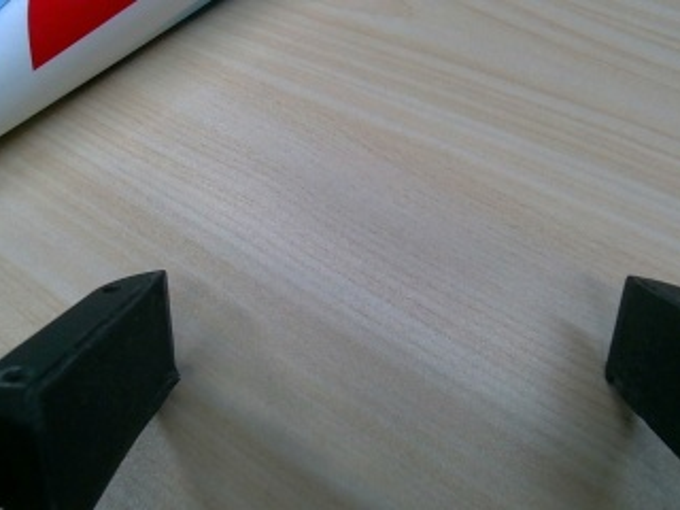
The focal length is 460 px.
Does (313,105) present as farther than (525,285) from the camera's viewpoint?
Yes

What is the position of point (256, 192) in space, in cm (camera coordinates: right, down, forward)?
(-2.1, -1.6, 11.8)

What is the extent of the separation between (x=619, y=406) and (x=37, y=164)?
0.15m

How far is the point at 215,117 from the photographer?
13.0 centimetres

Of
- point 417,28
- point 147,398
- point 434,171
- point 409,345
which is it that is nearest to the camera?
point 147,398

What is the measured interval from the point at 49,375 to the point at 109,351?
11 mm

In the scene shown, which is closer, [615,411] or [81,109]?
[615,411]

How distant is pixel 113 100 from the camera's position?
13.3 cm

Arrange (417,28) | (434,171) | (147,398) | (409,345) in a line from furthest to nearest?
(417,28) > (434,171) > (409,345) > (147,398)

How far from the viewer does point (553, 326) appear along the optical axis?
101mm

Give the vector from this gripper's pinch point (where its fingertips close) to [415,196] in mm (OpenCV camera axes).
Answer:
(9, -21, 5)

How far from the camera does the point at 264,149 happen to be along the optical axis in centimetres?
12.4

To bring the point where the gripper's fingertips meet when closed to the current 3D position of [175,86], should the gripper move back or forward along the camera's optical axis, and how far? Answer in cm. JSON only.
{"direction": "forward", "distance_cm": 2.3}

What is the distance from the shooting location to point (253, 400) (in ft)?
0.31

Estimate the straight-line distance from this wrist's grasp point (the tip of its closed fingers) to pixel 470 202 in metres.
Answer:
0.03

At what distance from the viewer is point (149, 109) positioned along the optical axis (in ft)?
0.43

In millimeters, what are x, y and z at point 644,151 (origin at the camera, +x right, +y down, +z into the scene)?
(83, -28, 124)

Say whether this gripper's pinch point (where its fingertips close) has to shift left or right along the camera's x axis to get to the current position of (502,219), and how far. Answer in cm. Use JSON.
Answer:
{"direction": "right", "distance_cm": 3.0}

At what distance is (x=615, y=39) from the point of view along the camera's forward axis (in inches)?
5.71

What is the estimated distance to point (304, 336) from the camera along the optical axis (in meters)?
0.10

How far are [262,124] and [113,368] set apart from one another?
0.08 metres

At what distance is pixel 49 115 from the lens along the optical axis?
5.12 inches

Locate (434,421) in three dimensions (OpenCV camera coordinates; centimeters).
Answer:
(1.9, 3.3, 9.2)

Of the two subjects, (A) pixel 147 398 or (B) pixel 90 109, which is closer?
(A) pixel 147 398

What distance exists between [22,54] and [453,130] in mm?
111

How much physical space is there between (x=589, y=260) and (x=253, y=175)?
85mm

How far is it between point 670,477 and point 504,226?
0.06 metres
